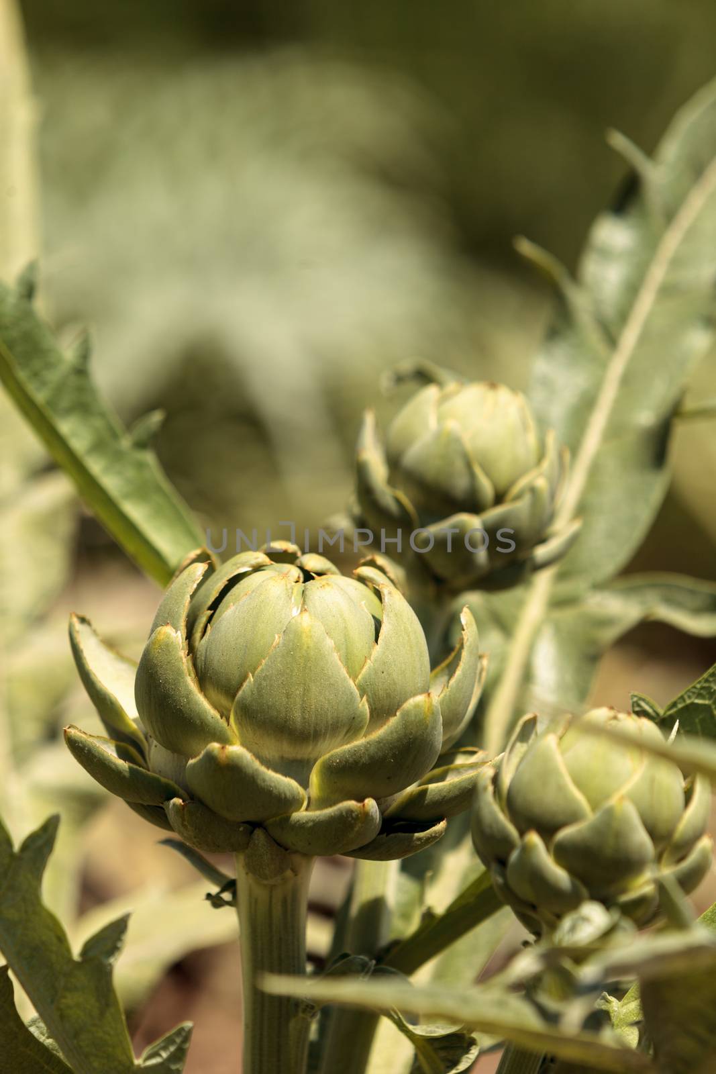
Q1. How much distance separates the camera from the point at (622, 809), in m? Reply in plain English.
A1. Maybe 0.432 m.

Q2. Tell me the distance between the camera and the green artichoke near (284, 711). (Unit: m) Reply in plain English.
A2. Close to 0.449 m.

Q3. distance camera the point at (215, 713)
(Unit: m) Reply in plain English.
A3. Close to 0.452 m.

